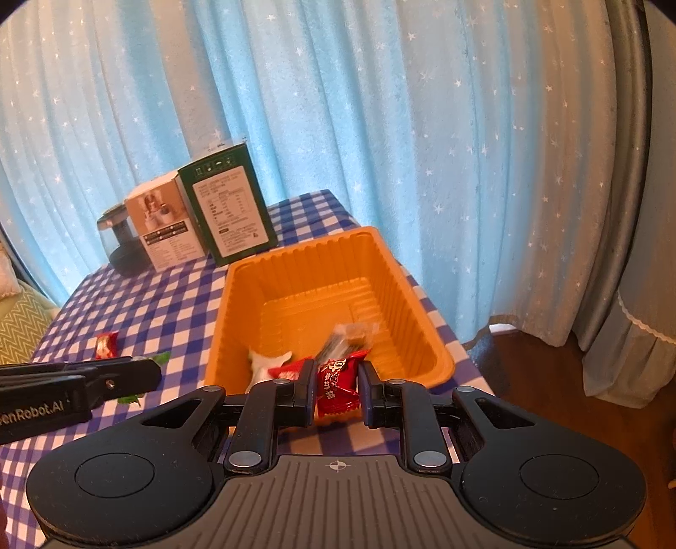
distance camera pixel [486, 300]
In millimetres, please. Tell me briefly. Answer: From where the picture was taken, pixel [486, 300] is about 1067 mm away.
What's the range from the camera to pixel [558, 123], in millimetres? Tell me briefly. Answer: The z-distance from the camera to pixel [558, 123] is 664 mm.
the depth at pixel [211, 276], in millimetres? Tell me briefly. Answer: Measured from the camera, pixel [211, 276] is 545 mm away.
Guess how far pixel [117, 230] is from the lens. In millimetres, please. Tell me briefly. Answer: The range from the camera to pixel [117, 230] is 615 mm.
